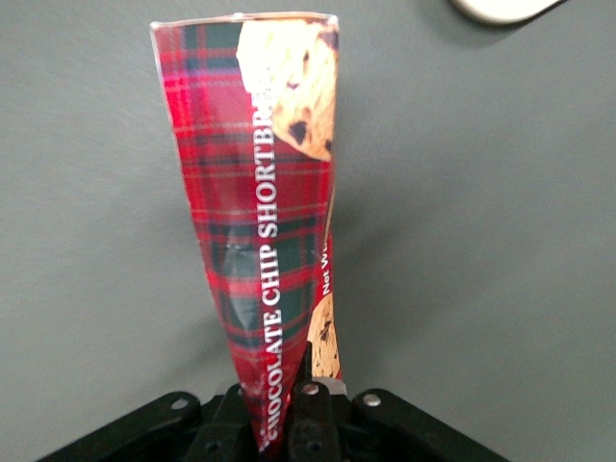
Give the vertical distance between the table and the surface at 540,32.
approximately 0.0 centimetres
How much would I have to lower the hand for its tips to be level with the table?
approximately 4.0 centimetres
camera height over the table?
approximately 18.7 centimetres
